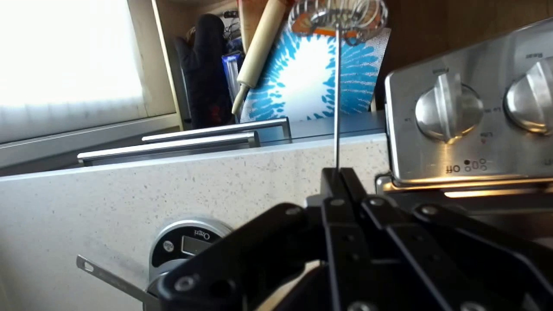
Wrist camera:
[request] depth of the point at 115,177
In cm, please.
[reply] 43.0 cm
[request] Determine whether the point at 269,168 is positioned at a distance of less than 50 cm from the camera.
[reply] Yes
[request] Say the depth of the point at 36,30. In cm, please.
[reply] 74.4 cm
